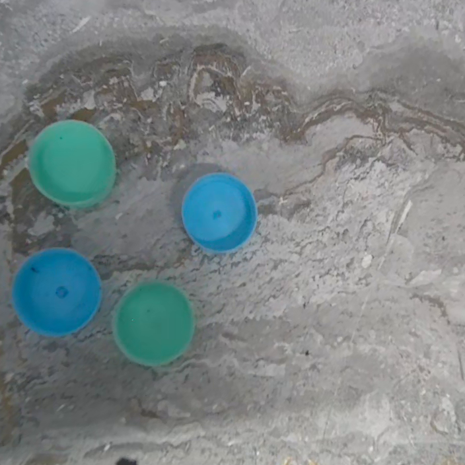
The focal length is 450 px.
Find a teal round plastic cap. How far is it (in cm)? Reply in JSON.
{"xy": [70, 154], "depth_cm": 14.9}
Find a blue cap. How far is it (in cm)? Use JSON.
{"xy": [57, 292], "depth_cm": 14.4}
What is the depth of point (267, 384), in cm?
16.2
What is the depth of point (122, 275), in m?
0.154
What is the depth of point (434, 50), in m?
0.189
